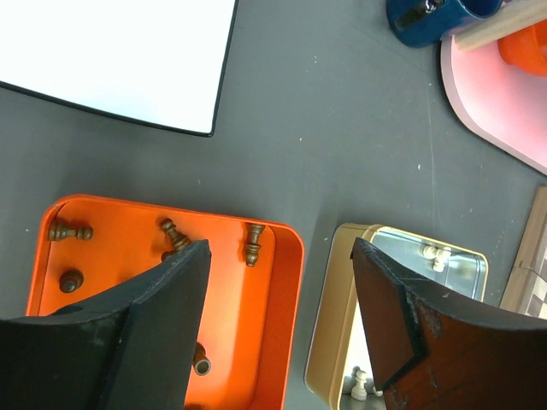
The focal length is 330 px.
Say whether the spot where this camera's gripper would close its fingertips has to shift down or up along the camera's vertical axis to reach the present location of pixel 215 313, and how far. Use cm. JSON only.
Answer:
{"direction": "down", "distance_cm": 7.8}

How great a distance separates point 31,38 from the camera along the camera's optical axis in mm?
227

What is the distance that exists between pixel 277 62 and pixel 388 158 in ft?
0.548

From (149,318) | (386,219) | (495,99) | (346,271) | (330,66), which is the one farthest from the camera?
(495,99)

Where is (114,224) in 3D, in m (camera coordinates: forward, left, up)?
(0.262, 0.128, -0.015)

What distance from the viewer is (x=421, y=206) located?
41.3 cm

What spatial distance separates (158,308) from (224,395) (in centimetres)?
25.9

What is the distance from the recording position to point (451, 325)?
6.2 centimetres

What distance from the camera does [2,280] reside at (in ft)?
0.768

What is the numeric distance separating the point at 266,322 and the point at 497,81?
0.420 metres

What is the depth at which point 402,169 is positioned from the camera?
1.308 ft

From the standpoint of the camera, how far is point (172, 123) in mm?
262

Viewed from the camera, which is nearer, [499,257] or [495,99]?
[495,99]

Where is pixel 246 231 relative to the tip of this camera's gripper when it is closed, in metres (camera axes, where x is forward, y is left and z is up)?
(0.161, 0.030, -0.005)

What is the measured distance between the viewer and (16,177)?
0.237 metres

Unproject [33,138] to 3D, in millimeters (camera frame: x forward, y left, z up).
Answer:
(241, 178, 49)

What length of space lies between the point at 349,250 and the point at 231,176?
0.133 m

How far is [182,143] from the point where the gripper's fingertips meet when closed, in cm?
17.7

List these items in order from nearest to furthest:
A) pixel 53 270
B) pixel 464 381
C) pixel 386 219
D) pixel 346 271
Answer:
pixel 464 381 < pixel 53 270 < pixel 346 271 < pixel 386 219

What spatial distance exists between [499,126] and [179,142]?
409mm

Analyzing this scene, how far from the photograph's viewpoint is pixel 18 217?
23.8 cm

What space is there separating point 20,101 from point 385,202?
0.352 metres

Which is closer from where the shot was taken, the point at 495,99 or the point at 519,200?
the point at 495,99

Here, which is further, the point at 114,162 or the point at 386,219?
the point at 386,219

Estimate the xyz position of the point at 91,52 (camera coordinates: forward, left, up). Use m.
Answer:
(0.242, 0.137, 0.112)

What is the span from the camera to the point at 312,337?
344 mm

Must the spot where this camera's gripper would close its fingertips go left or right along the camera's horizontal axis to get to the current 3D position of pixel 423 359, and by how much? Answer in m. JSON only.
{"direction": "right", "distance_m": 0.032}
